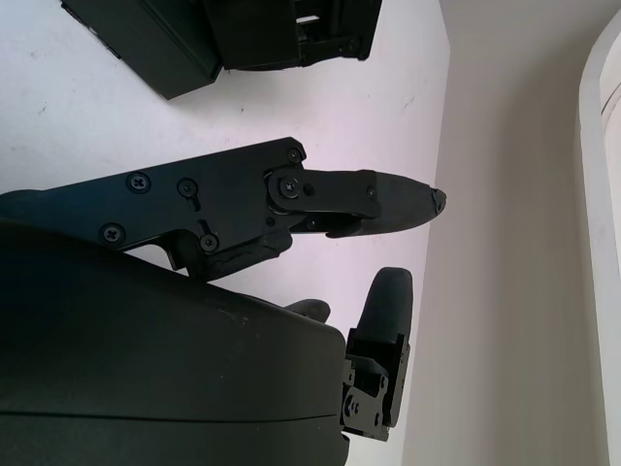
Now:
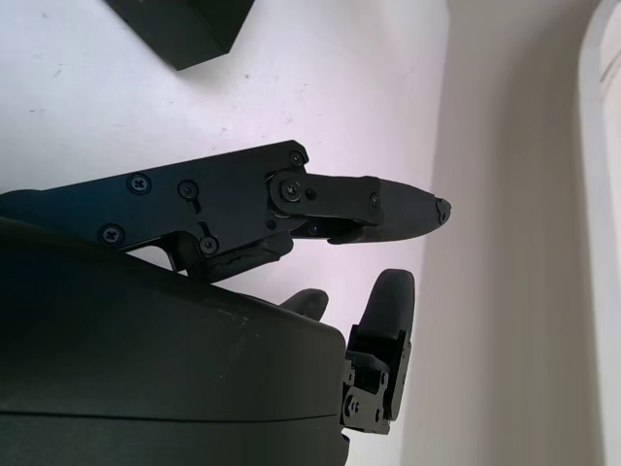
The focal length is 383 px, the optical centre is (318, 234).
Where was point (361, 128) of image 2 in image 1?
[358, 149]
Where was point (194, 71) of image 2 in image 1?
[186, 102]
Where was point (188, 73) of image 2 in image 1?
[180, 103]
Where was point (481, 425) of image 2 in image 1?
[484, 453]
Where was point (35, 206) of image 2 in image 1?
on the gripper
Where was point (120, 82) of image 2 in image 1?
[107, 111]
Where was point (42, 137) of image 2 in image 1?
[22, 170]
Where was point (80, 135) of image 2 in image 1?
[62, 166]
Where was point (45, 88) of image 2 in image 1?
[26, 121]
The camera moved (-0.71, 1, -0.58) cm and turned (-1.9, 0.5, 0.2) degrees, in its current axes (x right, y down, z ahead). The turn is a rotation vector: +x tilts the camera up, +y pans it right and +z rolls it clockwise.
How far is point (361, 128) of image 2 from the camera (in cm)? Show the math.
Same point in image 1: (358, 149)
Lens distortion: small
Without the rotation = (358, 149) rotated by (1.9, -0.5, -0.2) degrees = (355, 136)
Disparity in y = 136 − 128 = 8 px, too small to triangulate
Depth ≈ 41.9 cm
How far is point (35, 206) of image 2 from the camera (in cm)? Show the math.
Same point in image 1: it moves with the camera, so can't triangulate
Depth ≈ 6.2 cm
